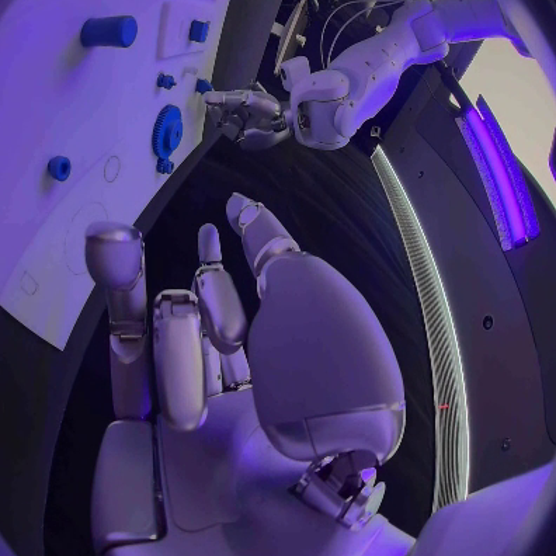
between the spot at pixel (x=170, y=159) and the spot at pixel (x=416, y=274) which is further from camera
the spot at pixel (x=416, y=274)
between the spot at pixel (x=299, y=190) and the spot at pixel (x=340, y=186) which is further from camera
the spot at pixel (x=340, y=186)
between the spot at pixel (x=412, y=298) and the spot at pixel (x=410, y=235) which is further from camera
the spot at pixel (x=410, y=235)
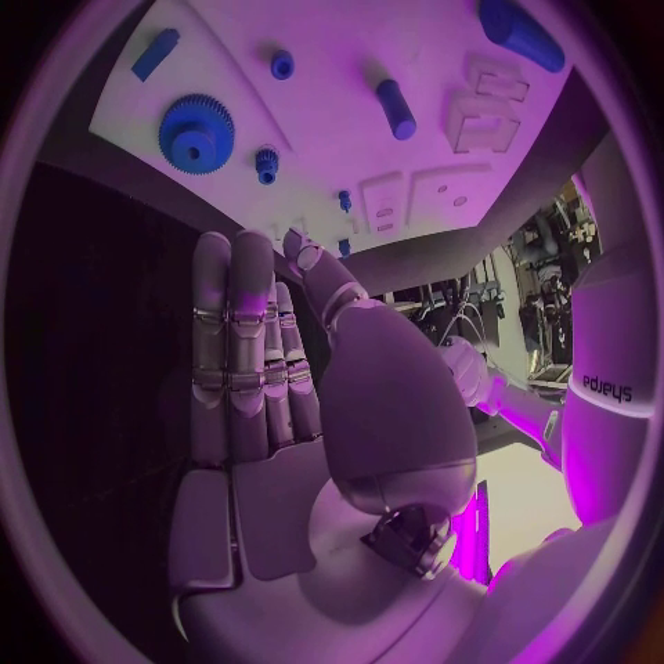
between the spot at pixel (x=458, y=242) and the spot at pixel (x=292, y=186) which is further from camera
the spot at pixel (x=458, y=242)
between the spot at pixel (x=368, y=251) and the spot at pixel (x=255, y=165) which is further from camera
the spot at pixel (x=368, y=251)
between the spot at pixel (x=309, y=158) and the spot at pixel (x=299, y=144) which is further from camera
the spot at pixel (x=309, y=158)
